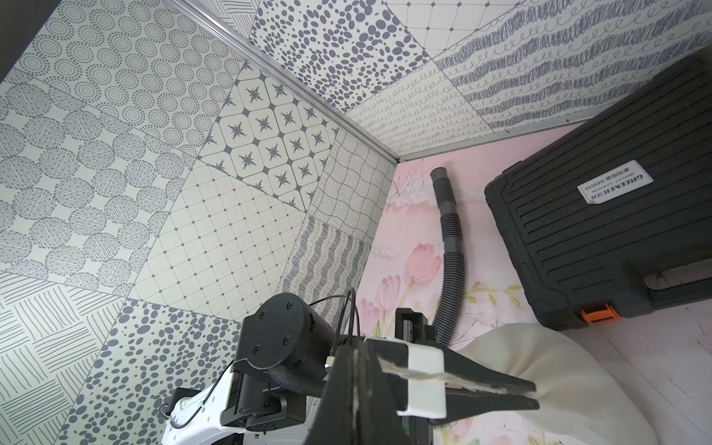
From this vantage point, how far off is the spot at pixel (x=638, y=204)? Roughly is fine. 0.34 m.
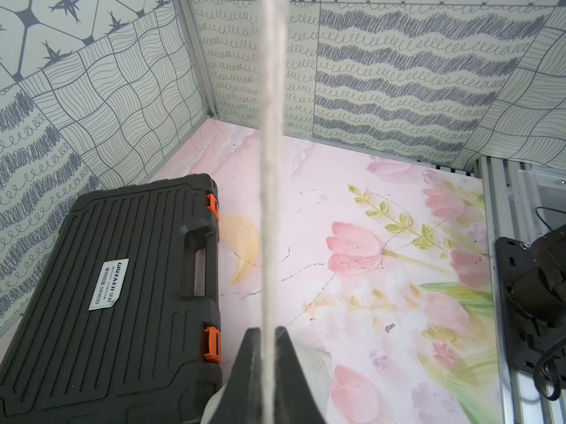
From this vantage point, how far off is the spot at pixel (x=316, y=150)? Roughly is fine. 0.61 m.
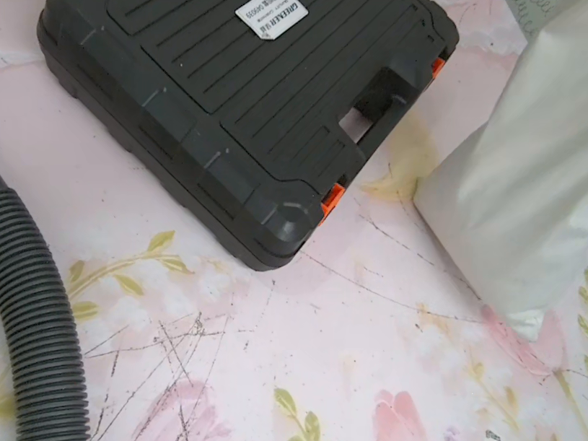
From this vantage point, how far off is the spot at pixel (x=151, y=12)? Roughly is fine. 0.40 m.
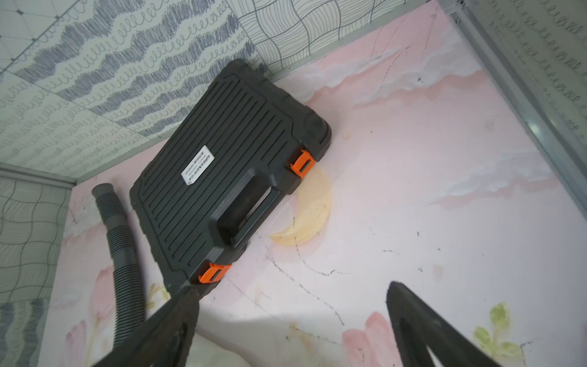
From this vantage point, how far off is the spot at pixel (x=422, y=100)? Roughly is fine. 0.34 m.
